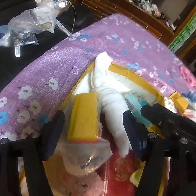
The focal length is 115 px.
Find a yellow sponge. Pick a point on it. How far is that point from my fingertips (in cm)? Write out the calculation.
Where the fingertips would meet: at (93, 111), depth ≈ 13.1 cm
Yellow sponge: at (84, 117), depth ≈ 11.7 cm
Forward = object depth - fingertip depth = 11.7 - 13.1 = -1.4 cm
Right of the fingertips ≈ -0.9 cm
Down from the fingertips ≈ 0.3 cm
Distance = √(forward² + right² + down²) = √((-1.4)² + (-0.9)² + 0.3²) = 1.7 cm
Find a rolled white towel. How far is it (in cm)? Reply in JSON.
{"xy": [110, 97], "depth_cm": 16.2}
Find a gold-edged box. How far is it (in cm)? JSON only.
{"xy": [133, 74], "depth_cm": 22.5}
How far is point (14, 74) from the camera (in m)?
0.49
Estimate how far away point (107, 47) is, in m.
0.30
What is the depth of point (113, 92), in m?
0.17
